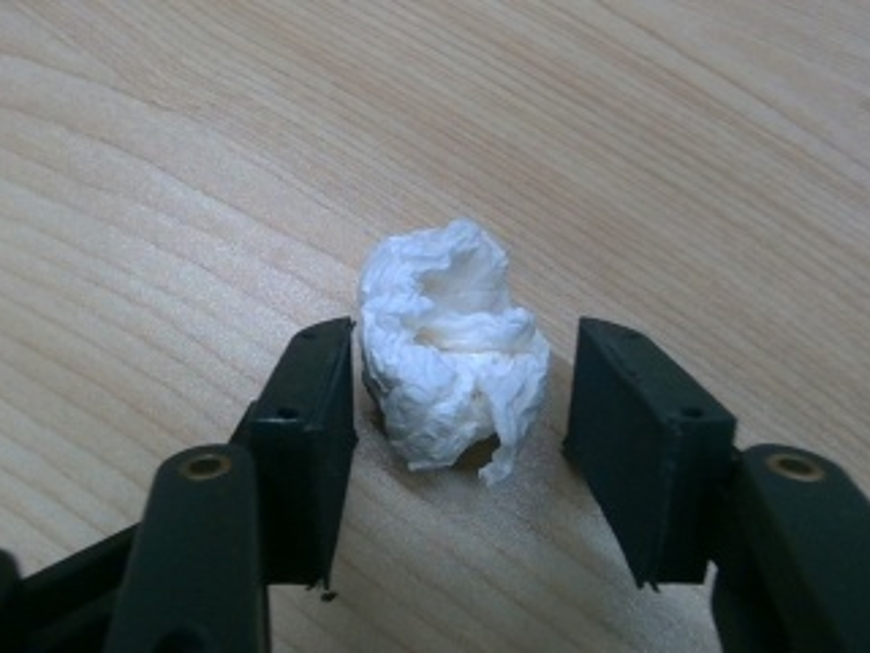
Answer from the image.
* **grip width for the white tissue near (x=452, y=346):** 24 millimetres
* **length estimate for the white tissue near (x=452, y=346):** 36 millimetres
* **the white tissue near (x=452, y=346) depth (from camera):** 81 millimetres
